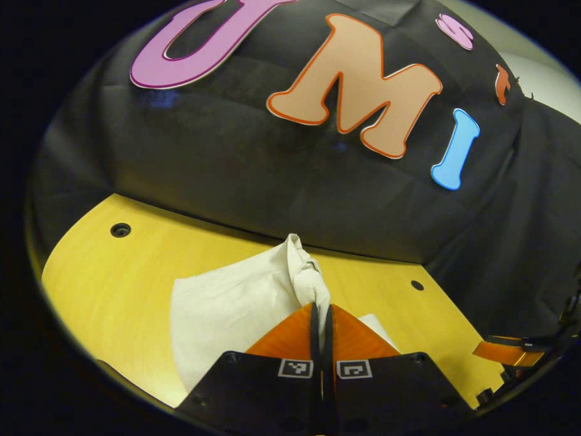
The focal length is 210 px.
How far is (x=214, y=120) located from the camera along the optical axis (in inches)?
11.96

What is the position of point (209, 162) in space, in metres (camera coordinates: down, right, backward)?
(-0.118, -0.159, -0.354)

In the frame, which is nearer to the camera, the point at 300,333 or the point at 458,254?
the point at 300,333

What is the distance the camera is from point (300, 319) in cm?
11.2

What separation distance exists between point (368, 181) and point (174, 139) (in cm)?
40.9

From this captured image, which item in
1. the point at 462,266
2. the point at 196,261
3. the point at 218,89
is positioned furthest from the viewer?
the point at 462,266

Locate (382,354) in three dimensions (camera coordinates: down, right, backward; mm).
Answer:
(75, 40, -69)

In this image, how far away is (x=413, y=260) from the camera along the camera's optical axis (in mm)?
599

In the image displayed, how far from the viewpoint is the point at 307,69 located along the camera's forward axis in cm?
25.4

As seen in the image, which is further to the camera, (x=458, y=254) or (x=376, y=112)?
(x=458, y=254)

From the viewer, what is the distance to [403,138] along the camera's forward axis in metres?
0.338

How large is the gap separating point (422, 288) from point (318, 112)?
64.9 centimetres

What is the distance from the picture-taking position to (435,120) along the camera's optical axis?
30.9 centimetres

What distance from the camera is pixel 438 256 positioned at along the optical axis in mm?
602

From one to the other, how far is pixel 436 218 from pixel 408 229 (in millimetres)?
105

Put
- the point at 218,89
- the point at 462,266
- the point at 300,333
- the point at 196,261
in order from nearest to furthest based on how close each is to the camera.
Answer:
1. the point at 300,333
2. the point at 218,89
3. the point at 196,261
4. the point at 462,266

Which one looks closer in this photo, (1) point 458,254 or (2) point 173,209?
(2) point 173,209

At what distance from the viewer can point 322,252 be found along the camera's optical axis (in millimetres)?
549

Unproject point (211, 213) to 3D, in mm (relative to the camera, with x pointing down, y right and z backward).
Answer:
(-11, -178, -430)

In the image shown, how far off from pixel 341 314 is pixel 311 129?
0.330 m

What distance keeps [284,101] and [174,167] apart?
25.4cm

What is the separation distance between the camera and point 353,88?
0.277 meters

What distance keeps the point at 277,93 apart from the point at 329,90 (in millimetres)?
88
